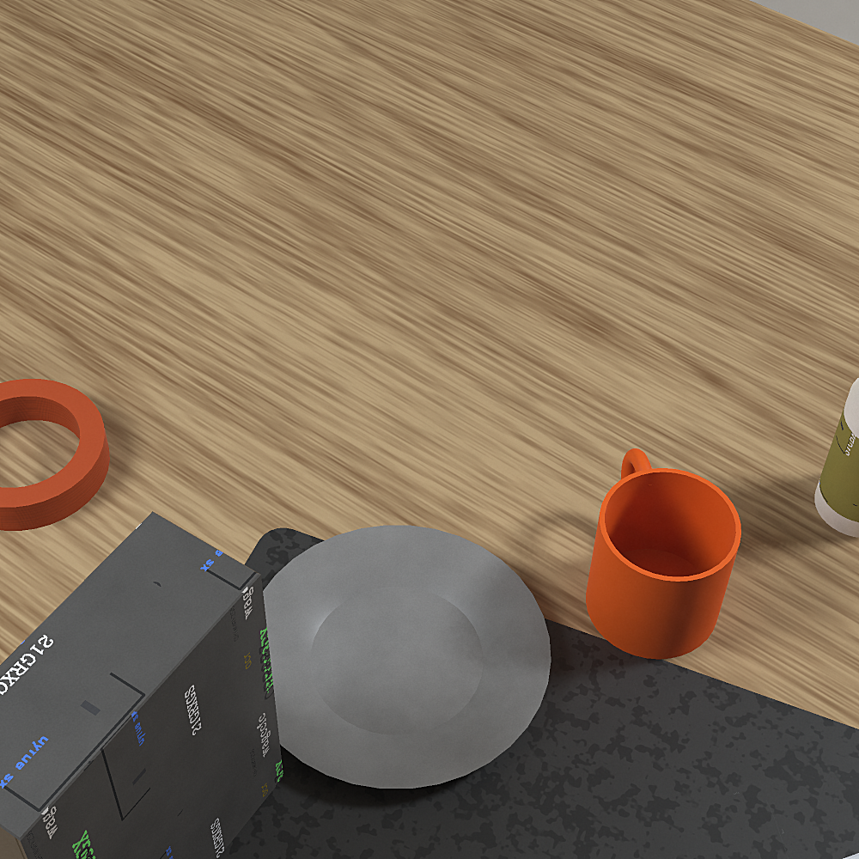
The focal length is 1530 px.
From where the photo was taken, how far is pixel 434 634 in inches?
35.76

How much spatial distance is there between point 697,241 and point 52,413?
0.48 metres

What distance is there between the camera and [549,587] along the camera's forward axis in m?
0.94

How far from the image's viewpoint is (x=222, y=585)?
69.7 cm

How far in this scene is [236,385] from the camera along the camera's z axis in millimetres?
1040

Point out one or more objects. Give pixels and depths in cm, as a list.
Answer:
- plate (403, 656): 89.8 cm

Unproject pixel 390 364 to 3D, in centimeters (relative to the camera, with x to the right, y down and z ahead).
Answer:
(-2.7, -4.5, 105.5)

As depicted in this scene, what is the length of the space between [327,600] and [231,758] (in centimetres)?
16.5

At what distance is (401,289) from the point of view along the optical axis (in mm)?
1103

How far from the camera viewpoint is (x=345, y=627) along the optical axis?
91.0 centimetres

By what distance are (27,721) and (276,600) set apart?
274 millimetres

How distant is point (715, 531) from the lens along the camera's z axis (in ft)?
2.97

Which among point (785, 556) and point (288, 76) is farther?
point (288, 76)

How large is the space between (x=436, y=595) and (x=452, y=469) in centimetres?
10.3

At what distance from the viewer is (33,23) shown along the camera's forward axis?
4.275 ft

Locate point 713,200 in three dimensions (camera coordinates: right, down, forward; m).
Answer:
(0.217, -0.175, 1.173)

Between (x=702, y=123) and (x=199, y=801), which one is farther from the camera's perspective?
(x=702, y=123)

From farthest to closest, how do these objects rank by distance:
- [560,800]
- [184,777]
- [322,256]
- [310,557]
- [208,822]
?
[322,256] > [310,557] > [560,800] > [208,822] > [184,777]
